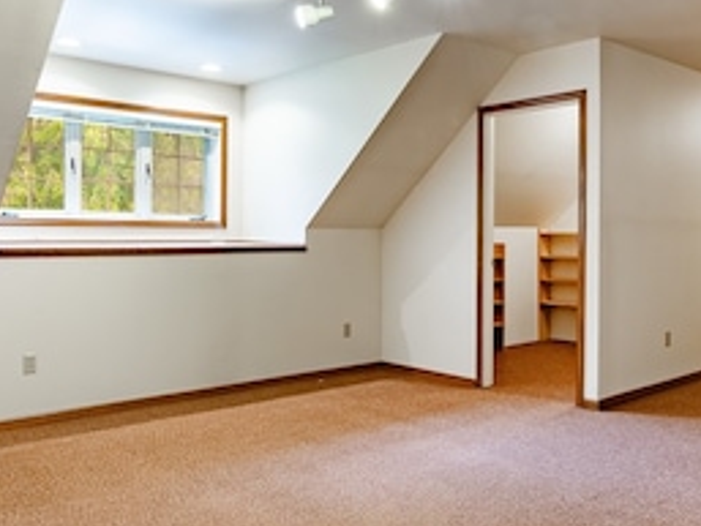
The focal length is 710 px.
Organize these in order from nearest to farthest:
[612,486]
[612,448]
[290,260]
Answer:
1. [612,486]
2. [612,448]
3. [290,260]

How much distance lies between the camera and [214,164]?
6186mm

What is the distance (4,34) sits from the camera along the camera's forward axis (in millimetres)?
3352

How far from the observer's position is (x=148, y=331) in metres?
4.76

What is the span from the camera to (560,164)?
684cm

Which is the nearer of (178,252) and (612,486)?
(612,486)

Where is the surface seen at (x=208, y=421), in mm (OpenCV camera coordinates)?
(-813, 927, 4325)

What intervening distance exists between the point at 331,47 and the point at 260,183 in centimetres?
150

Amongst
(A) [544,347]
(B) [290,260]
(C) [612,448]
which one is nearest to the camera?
(C) [612,448]

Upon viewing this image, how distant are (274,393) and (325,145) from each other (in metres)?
1.81

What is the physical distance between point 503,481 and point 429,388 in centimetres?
196

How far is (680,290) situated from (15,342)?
14.5ft

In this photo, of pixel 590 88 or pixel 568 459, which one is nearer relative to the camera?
pixel 568 459

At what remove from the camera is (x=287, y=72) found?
18.3 ft

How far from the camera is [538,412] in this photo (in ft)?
14.6

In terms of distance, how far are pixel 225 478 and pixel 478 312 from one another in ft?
8.04

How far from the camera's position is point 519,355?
21.8 feet

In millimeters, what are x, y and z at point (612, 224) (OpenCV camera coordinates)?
(1702, -251, 4467)

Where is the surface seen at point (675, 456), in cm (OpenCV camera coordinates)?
(164, 97, 349)

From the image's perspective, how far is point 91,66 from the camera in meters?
5.39

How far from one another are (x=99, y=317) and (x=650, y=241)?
365 centimetres

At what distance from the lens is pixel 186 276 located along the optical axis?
4.91 meters
